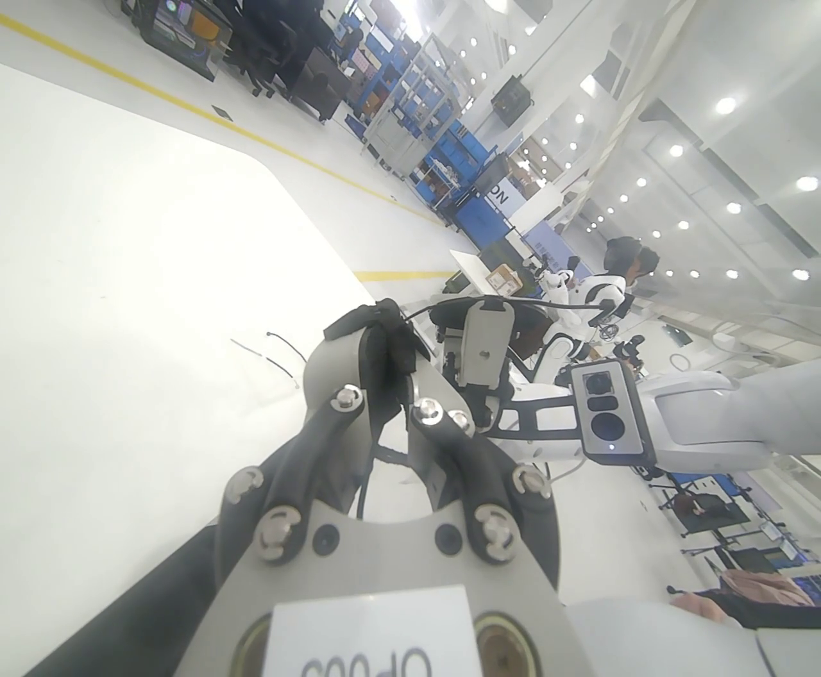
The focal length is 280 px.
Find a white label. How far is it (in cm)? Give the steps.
Pixel: (367, 633)
Opposite edges: (267, 631), (473, 631)
Size in pixels = 473 − 267 = 206 px
Real size ≈ 3.5 cm
Distance from the camera = focal length × real size ÷ size in pixels = 280 × 3.5 ÷ 206 = 4.8 cm
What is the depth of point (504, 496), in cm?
6.8
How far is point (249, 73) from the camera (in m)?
2.87
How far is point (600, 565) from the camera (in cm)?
205.5
